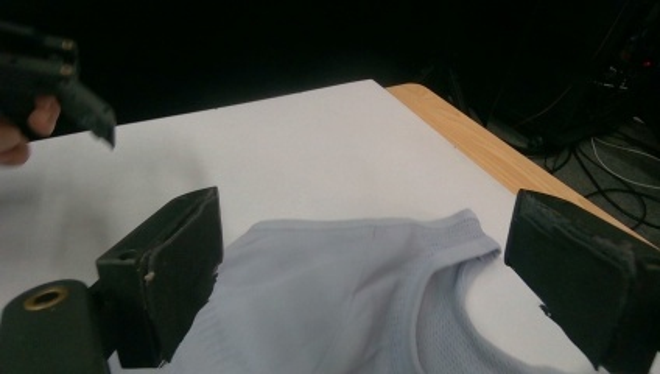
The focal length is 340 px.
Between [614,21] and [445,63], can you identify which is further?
[445,63]

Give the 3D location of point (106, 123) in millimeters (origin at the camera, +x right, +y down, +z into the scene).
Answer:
(-130, -37, 197)

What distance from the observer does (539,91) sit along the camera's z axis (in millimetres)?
1355

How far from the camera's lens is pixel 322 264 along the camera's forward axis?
0.783 feet

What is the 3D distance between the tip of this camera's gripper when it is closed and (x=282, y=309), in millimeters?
133

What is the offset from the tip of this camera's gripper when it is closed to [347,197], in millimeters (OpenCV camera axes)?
(10, 4, 237)

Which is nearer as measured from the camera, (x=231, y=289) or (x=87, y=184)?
(x=231, y=289)

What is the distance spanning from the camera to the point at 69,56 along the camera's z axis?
0.208m

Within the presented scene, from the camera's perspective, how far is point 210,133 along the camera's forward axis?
421 millimetres

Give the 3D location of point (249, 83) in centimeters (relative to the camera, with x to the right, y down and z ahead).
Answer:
(-15.6, -20.2, 66.4)

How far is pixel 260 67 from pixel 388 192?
435mm

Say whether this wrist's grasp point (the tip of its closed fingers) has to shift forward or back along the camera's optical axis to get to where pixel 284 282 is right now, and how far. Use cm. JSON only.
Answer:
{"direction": "forward", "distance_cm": 12.0}

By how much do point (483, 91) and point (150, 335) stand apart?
5.506 ft

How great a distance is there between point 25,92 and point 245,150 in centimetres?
22.3

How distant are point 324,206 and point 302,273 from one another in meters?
0.111

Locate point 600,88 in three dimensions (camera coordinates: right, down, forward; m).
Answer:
(1.209, -0.440, 1.499)

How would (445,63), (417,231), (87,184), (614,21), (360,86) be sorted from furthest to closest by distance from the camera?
(445,63), (614,21), (360,86), (87,184), (417,231)

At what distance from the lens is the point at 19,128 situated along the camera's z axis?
8.68 inches

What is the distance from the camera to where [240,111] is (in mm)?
461

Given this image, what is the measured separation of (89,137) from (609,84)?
193.5 cm

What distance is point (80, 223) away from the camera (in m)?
0.306

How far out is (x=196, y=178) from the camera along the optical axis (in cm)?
35.8

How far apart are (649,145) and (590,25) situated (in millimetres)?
900

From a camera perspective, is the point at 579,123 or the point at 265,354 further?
the point at 579,123

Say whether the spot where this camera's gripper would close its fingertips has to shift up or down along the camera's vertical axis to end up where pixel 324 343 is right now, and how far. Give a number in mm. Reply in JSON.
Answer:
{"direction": "down", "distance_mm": 85}

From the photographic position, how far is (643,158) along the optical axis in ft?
5.073

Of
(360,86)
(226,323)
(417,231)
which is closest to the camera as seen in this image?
(226,323)
